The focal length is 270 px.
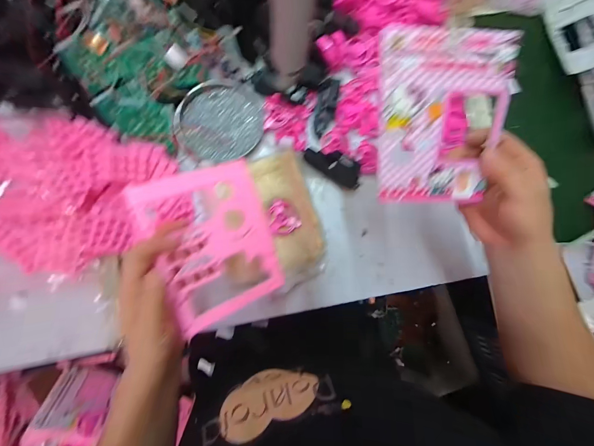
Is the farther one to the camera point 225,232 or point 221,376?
point 221,376

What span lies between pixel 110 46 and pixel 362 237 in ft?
1.582

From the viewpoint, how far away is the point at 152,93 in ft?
1.307

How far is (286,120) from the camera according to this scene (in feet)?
1.445

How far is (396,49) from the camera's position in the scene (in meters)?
0.213

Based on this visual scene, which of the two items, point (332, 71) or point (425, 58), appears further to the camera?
point (332, 71)

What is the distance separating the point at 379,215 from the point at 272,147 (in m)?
0.210

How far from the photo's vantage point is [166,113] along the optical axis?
0.401 metres

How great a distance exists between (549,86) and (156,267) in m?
0.706

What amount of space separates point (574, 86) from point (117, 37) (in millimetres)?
753

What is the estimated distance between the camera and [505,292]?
307 millimetres

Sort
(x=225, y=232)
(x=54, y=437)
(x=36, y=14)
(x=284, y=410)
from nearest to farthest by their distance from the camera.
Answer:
1. (x=284, y=410)
2. (x=225, y=232)
3. (x=36, y=14)
4. (x=54, y=437)

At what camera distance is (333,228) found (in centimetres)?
44.0

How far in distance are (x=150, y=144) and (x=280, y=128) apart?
0.657ft

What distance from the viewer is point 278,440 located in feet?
0.851

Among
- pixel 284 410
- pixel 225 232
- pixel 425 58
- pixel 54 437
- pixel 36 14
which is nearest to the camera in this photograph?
pixel 425 58

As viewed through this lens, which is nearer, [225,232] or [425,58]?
[425,58]

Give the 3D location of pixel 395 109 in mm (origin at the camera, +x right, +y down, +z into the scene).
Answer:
(84, -97, 227)

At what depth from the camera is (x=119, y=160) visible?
0.369 meters

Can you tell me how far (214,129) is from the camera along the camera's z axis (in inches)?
17.10

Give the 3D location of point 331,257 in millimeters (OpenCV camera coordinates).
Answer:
(57, 57, 437)

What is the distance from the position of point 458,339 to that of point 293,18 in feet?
3.455

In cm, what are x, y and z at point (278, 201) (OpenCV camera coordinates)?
(-2.9, -3.4, 41.7)
